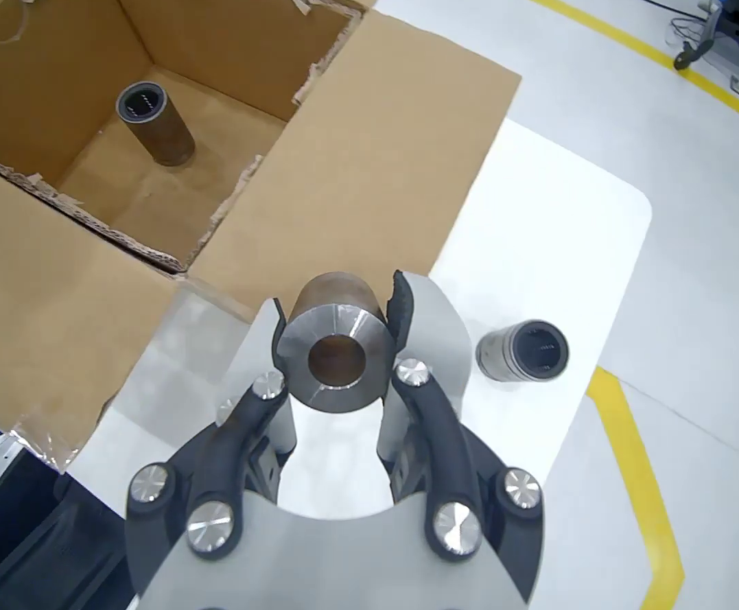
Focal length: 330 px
Please give distance of the spot at pixel (x=186, y=69) from the spot at pixel (x=657, y=422).
(A) 192.6cm
(B) 132.4cm
B
Identify the one closer to the camera: the spot at pixel (x=414, y=362) or the spot at pixel (x=293, y=181).
(A) the spot at pixel (x=414, y=362)
(B) the spot at pixel (x=293, y=181)
A
Please determine how far apart the spot at pixel (x=450, y=64) and the spot at pixel (x=414, y=362) are.
(A) 11.7cm
(B) 22.2cm
(C) 6.1cm
B
What's the depth of the spot at pixel (x=186, y=69) in this frame?
(A) 18.5cm
(B) 36.5cm
B
